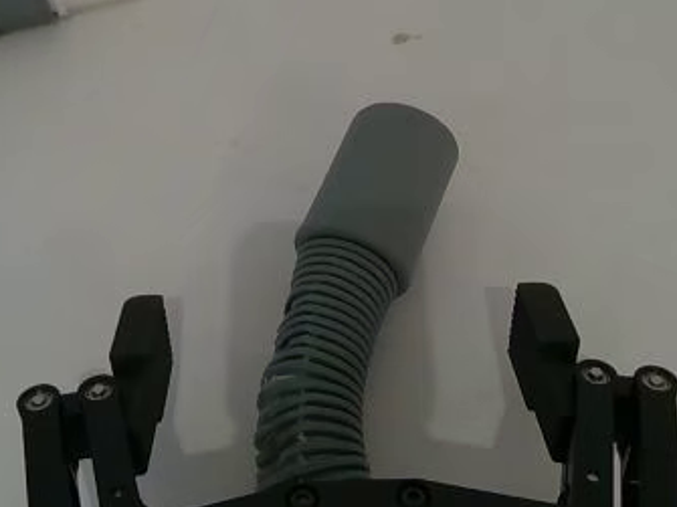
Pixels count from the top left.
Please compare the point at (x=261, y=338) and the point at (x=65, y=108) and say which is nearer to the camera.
point at (x=261, y=338)
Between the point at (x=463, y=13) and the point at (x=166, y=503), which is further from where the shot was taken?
point at (x=463, y=13)
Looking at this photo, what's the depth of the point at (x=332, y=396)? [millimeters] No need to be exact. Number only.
160
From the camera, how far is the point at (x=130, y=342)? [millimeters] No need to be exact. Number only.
158
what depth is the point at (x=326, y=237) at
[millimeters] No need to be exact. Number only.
170
